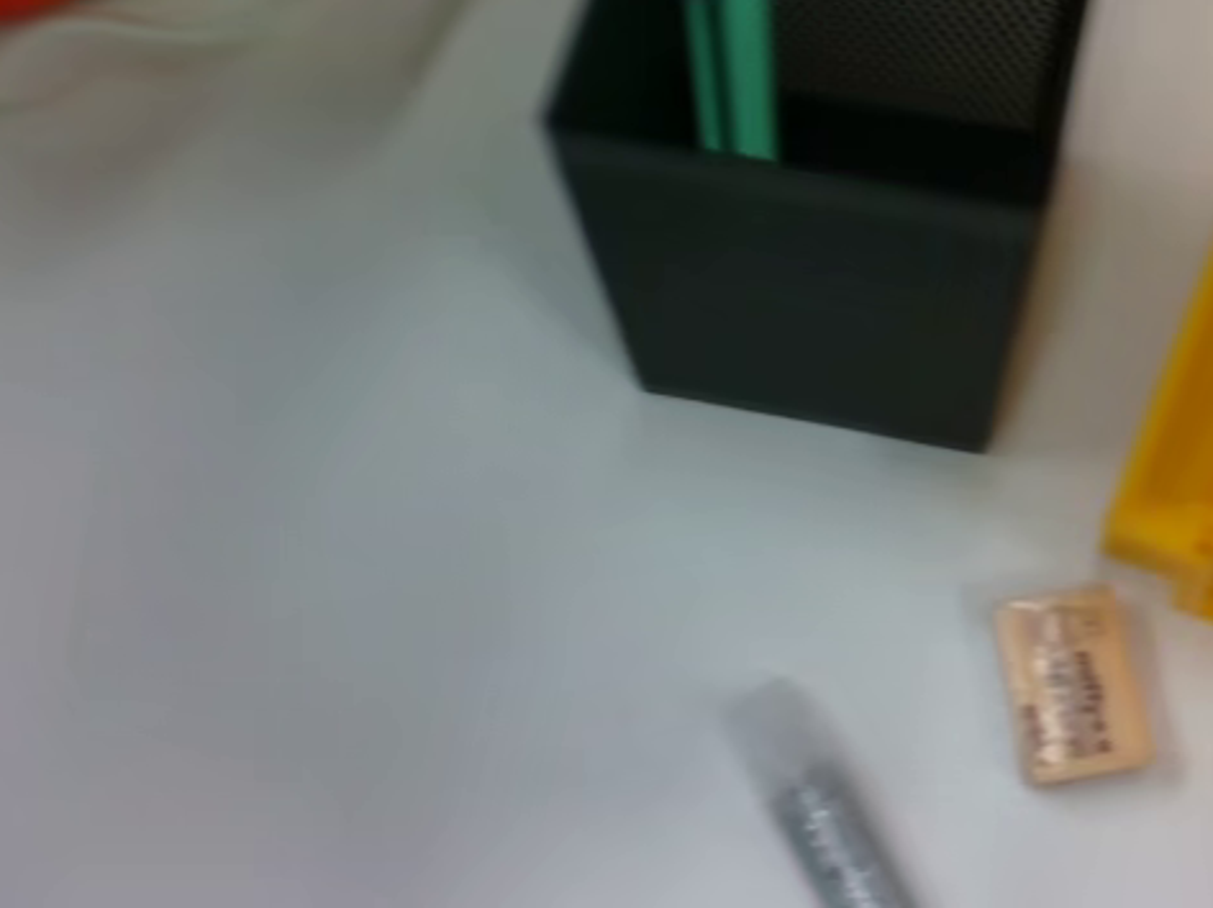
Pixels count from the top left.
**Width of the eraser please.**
2.2 centimetres.

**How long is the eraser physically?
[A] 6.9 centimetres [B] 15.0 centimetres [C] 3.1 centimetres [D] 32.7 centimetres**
[C]

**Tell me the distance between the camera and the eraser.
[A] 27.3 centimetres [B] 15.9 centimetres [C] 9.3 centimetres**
[A]

